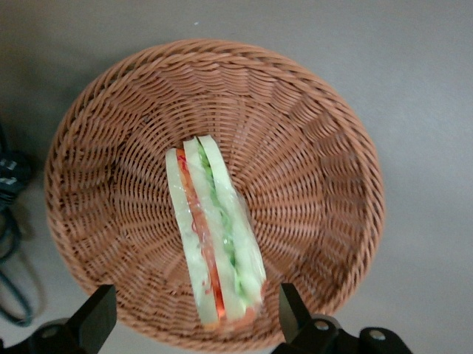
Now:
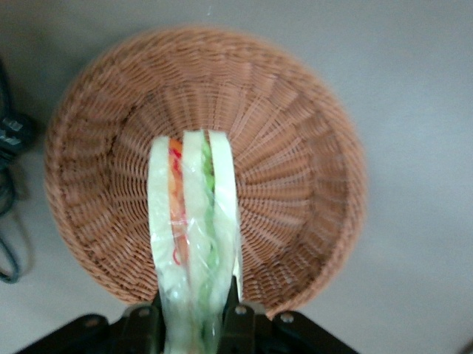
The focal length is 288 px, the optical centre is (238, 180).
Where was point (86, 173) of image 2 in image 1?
[89, 205]
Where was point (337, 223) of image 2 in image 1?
[357, 226]
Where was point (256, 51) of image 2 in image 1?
[252, 55]
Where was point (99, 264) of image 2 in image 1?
hidden
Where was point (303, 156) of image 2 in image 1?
[313, 159]
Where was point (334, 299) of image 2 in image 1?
[362, 303]
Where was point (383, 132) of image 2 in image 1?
[393, 123]
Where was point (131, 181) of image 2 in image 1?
[137, 206]
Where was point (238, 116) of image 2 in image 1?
[239, 125]
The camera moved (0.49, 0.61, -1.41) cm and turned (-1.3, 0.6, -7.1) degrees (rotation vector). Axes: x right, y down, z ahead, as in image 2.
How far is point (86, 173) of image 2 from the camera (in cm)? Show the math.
In image 1: (89, 205)
Lens distortion: small
Without the rotation = (89, 205) rotated by (1.3, -0.6, 7.1) degrees = (84, 180)
Shift in y = 180 − 173 = 7 px, too small to triangulate
Estimated depth ≈ 28.0 cm
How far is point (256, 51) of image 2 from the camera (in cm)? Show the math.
In image 1: (252, 55)
Lens distortion: small
Without the rotation = (252, 55) rotated by (1.3, -0.6, 7.1) degrees = (265, 50)
Shift in x = 265 − 256 = 9 px, too small to triangulate
Estimated depth ≈ 22.1 cm
